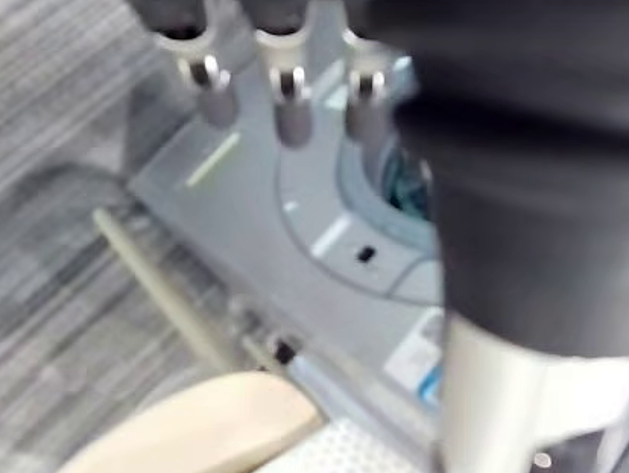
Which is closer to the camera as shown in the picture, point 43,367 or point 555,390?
point 555,390

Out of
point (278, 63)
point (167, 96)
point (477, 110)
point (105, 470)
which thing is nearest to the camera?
point (477, 110)

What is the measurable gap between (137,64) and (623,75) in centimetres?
66.4

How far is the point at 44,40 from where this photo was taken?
0.543m

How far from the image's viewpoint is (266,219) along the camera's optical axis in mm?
483

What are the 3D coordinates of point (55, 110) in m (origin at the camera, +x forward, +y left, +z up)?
(0.577, 0.314, 0.154)

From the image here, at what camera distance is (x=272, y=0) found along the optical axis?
0.252 feet

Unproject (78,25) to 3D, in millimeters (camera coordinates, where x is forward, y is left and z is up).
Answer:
(557, 277, 249)

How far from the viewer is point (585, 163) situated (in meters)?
0.039

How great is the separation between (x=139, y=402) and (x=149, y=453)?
0.527 metres

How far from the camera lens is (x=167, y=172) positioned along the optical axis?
0.620 meters

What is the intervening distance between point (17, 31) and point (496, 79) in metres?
0.629

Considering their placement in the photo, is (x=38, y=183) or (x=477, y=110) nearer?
(x=477, y=110)

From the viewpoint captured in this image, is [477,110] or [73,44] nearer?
[477,110]

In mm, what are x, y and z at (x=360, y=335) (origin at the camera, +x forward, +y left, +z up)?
(358, -37, -78)

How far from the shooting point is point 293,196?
0.482m

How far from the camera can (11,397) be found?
26.98 inches

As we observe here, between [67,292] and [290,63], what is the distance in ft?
2.019

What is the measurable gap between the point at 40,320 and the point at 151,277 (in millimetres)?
262

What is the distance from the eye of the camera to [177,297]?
1.583ft

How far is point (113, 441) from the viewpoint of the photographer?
1.117 feet

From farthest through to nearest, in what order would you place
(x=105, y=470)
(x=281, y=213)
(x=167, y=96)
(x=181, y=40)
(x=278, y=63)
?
(x=167, y=96) → (x=281, y=213) → (x=105, y=470) → (x=278, y=63) → (x=181, y=40)

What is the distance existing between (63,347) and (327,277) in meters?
0.502
